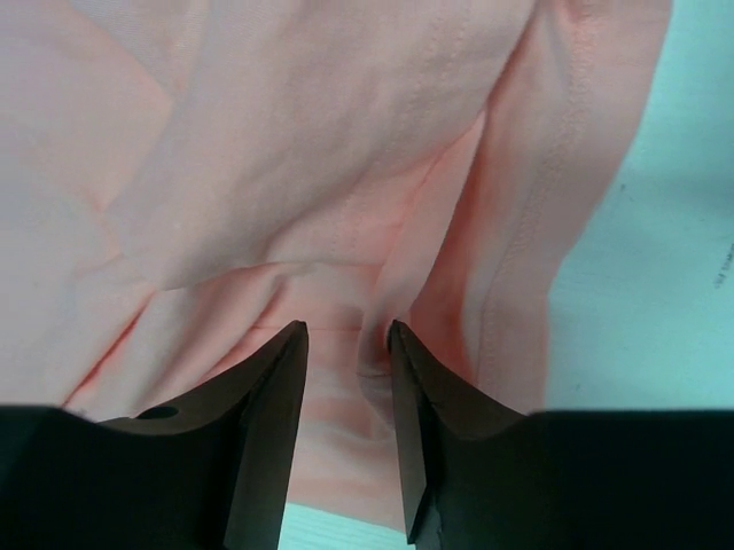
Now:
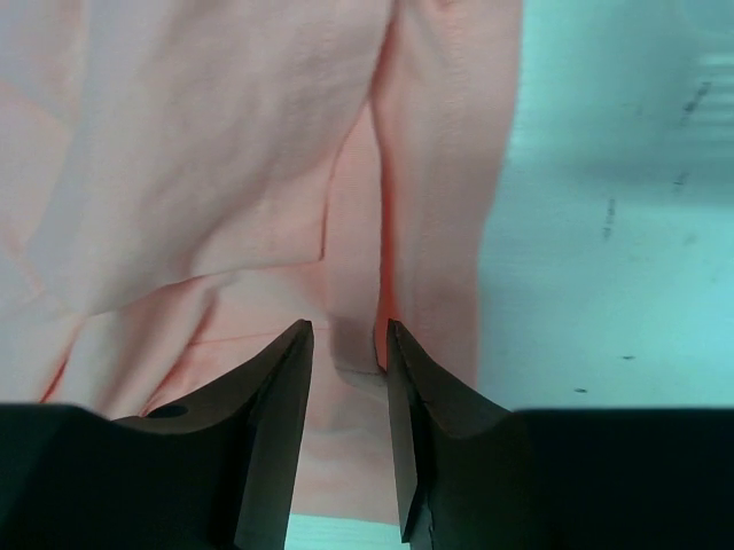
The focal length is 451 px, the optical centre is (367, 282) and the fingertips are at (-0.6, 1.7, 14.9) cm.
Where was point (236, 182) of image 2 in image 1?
[331, 173]
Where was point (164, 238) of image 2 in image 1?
[250, 222]
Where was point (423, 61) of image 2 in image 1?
[546, 71]
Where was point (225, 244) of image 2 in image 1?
[306, 235]
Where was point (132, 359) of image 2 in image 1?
[194, 335]
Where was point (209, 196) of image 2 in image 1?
[303, 185]
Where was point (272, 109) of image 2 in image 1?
[386, 104]
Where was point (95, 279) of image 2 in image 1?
[177, 254]
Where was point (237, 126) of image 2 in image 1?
[348, 117]
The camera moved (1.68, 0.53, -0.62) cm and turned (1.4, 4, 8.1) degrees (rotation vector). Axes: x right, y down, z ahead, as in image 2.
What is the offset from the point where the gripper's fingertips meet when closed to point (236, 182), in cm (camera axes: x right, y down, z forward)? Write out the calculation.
Same point in image 1: (331, 173)
Lens distortion: small
With the camera's turn undone = (331, 173) rotated by (-1.4, -4, -8.1) degrees = (285, 192)
Parallax in x = 285 - 236 = 49 px
Pixels from centre = 285 - 367 = -82 px
Depth = (focal length * move right - pixels from centre * move ahead) / parallax = (451 * 1.68 - (-82) * (-0.62)) / 49 = (757.68 - 50.84) / 49 = 706.84 / 49 = 14.4 cm
Right of the camera = (x - centre x) * depth / focal length = (236 - 367) * 14.4 / 451 = -4.2 cm
Down from the camera = (y - centre y) * depth / focal length = (182 - 282) * 14.4 / 451 = -3.2 cm
Offset = (right, down, depth) - fingertips = (-4.2, -3.2, 14.4) - (-0.6, 1.7, 14.9) = (-3.6, -4.9, -0.5) cm
Between the fingers? no
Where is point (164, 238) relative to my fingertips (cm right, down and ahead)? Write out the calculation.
Same point in image 1: (250, 222)
Lens distortion: small
With the camera's turn undone = (250, 222) rotated by (-1.4, -4, -8.1) degrees = (209, 252)
Parallax in x = 209 - 164 = 45 px
Pixels from centre = 209 - 367 = -158 px
Depth = (focal length * move right - pixels from centre * move ahead) / parallax = (451 * 1.68 - (-158) * (-0.62)) / 45 = (757.68 - 97.96) / 45 = 659.72 / 45 = 14.7 cm
Right of the camera = (x - centre x) * depth / focal length = (164 - 367) * 14.7 / 451 = -6.6 cm
Down from the camera = (y - centre y) * depth / focal length = (238 - 282) * 14.7 / 451 = -1.4 cm
Offset = (right, down, depth) - fingertips = (-6.6, -1.4, 14.7) - (-0.6, 1.7, 14.9) = (-6.0, -3.1, -0.2) cm
Between the fingers? no
